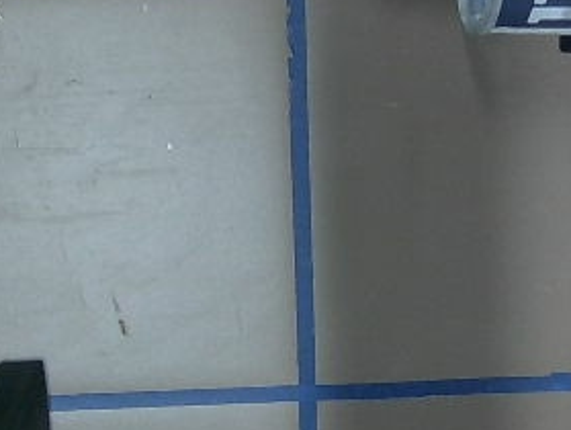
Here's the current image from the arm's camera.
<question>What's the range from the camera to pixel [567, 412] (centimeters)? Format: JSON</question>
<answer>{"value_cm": 55.7}</answer>
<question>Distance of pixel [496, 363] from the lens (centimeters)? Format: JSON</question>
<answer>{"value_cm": 54.7}</answer>
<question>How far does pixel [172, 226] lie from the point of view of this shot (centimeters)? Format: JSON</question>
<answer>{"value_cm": 52.0}</answer>
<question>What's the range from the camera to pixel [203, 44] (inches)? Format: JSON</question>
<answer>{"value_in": 19.3}</answer>
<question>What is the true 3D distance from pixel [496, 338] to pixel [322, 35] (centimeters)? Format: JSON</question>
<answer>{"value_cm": 19.6}</answer>
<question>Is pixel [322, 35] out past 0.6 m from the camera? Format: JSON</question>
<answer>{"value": false}</answer>
